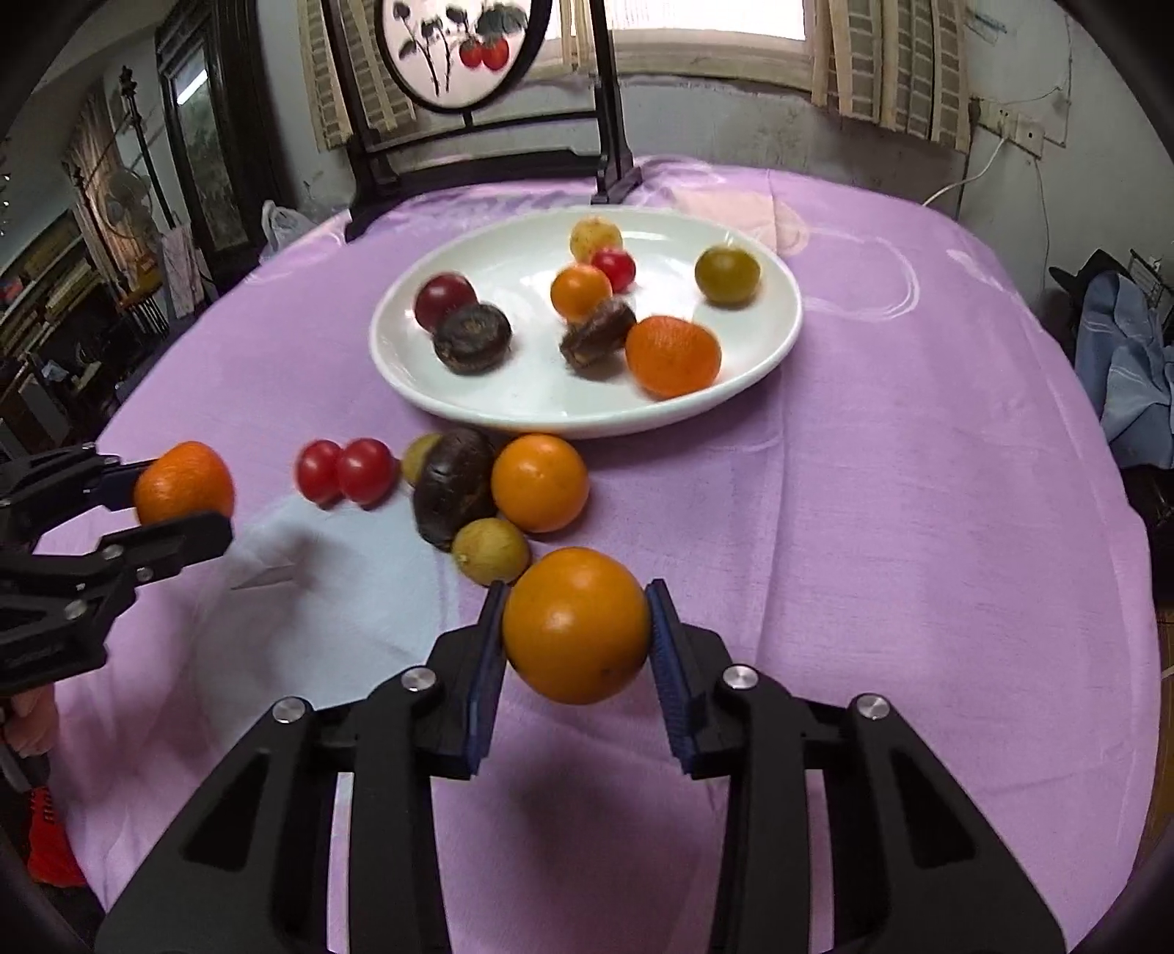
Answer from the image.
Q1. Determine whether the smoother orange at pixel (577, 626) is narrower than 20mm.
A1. no

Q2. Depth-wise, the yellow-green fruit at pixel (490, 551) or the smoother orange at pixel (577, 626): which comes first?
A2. smoother orange

